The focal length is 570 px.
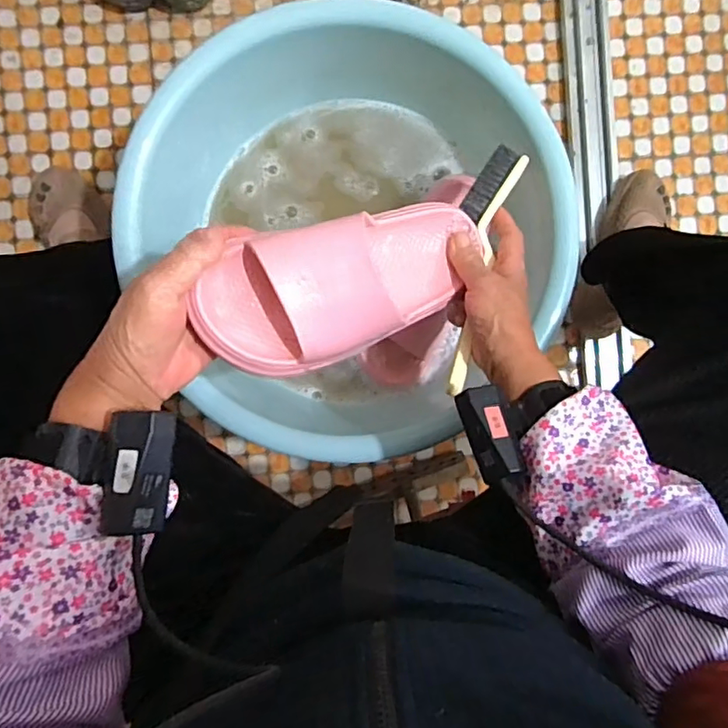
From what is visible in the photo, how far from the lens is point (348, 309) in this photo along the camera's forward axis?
0.40 m

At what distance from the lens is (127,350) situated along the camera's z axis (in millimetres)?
365

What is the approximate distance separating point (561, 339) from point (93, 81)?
2.549ft

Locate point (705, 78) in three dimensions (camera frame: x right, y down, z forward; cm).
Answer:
(51.1, -42.7, 81.2)

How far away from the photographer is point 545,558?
0.39 metres

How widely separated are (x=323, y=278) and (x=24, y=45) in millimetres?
767

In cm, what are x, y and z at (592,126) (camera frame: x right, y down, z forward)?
(32.7, -34.0, 78.9)

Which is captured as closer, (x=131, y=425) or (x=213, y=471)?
(x=131, y=425)

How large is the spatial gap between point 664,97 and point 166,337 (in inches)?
32.18

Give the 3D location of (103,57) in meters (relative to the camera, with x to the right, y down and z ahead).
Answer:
(-0.374, -0.445, 0.854)

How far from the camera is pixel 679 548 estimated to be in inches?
13.32

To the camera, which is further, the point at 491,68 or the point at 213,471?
the point at 491,68

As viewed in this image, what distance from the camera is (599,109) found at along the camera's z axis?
794 mm

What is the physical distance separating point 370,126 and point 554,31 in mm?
371

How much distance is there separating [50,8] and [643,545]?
1.02m

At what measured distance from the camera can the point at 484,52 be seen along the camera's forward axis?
53.6cm

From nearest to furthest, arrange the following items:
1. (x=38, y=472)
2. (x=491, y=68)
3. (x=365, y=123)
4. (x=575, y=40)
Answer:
1. (x=38, y=472)
2. (x=491, y=68)
3. (x=365, y=123)
4. (x=575, y=40)

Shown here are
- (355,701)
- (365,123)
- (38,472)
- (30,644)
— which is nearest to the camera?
(355,701)

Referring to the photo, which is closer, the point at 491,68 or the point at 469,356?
the point at 469,356

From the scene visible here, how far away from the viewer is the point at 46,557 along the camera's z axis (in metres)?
0.32

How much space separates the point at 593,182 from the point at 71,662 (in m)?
0.80

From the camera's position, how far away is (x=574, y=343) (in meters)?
0.82

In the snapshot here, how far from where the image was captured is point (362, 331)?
41.5cm
